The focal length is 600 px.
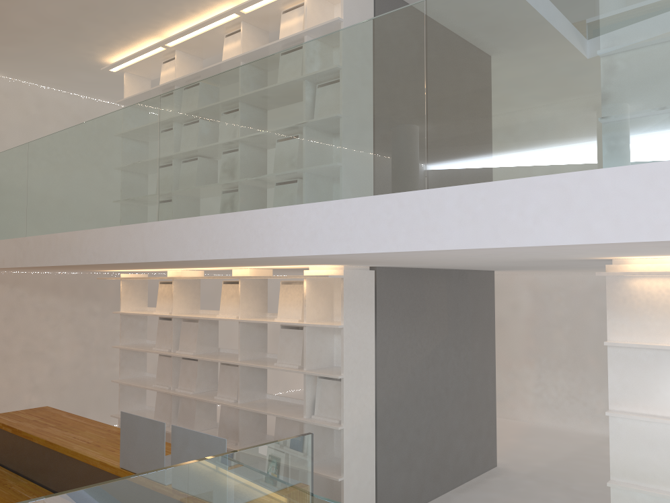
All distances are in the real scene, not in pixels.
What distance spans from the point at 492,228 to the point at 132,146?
8.24 feet

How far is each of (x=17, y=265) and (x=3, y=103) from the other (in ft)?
8.93

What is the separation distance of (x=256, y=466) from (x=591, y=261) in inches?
81.8

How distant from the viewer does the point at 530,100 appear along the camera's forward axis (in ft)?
6.69

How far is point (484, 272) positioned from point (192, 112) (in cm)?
324

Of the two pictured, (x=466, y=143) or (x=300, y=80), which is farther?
(x=300, y=80)

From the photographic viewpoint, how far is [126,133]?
147 inches

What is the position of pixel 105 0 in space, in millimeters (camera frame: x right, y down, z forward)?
(-1776, -1939, 4608)

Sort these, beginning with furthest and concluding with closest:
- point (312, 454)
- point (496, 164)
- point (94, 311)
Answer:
1. point (94, 311)
2. point (312, 454)
3. point (496, 164)

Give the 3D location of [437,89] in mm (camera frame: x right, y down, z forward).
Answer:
(390, -615, 2277)

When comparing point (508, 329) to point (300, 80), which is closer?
point (300, 80)

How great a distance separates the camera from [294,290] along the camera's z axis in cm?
436

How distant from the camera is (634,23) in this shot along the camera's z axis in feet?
6.02

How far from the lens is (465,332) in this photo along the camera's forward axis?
520cm

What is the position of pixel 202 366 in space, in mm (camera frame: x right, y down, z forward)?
(-1139, 986, 5102)

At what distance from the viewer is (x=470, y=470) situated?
518cm

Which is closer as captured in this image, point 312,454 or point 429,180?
point 429,180

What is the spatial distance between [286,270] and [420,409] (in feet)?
5.80

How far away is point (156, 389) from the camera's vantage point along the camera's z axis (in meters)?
5.23

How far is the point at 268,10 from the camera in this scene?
4.60m

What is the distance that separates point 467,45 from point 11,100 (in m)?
5.78

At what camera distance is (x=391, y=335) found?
171 inches

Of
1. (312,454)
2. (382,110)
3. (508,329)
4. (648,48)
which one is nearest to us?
(648,48)
